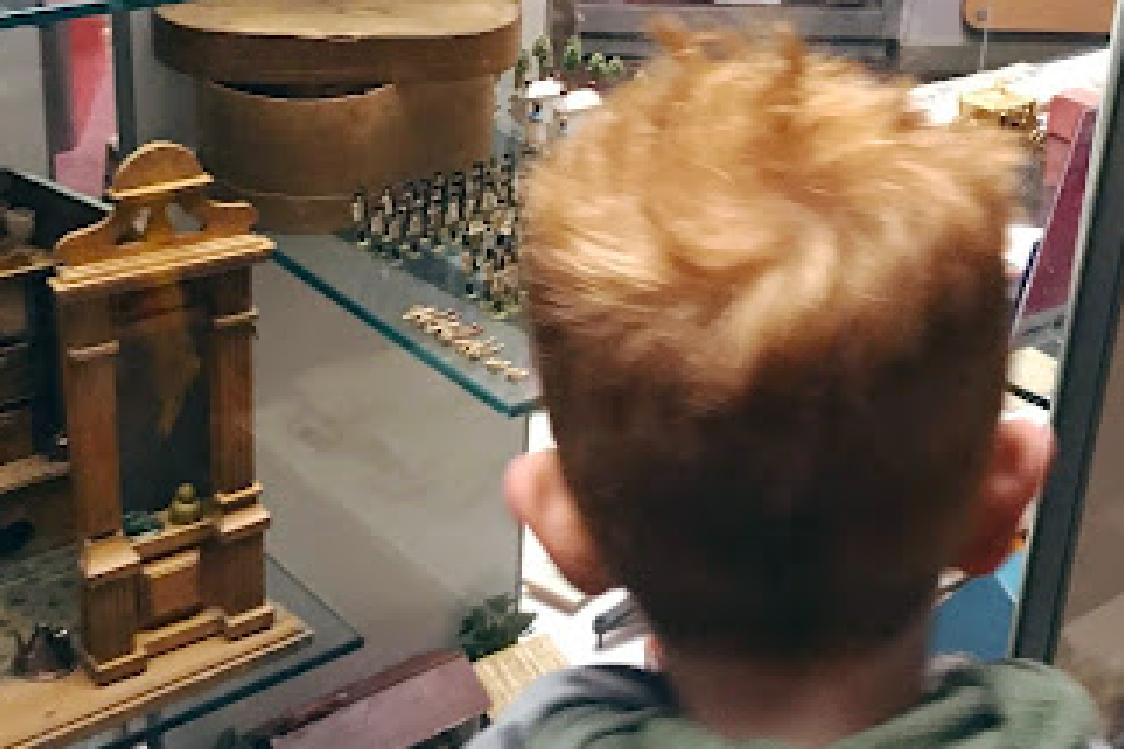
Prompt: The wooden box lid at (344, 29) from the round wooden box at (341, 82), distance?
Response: roughly 0.03 m

